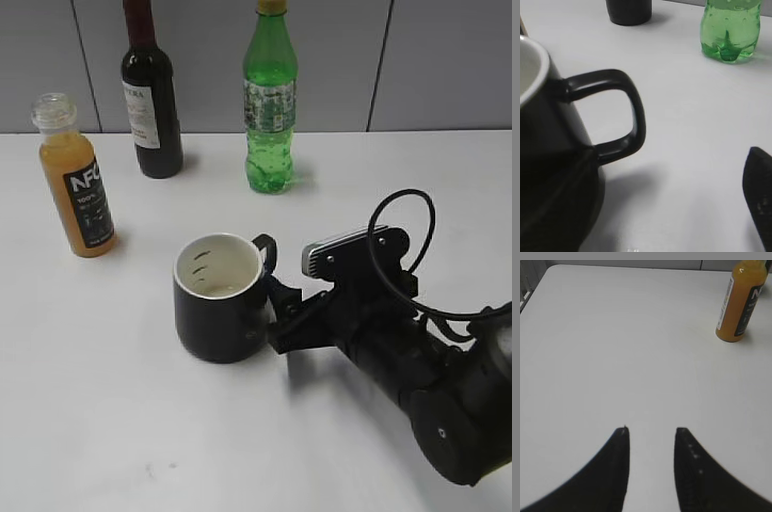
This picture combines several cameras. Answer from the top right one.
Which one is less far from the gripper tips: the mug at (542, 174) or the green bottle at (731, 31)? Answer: the mug
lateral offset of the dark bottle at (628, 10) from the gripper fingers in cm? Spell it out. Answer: left: five centimetres
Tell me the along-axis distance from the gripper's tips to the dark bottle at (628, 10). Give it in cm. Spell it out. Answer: twenty-six centimetres
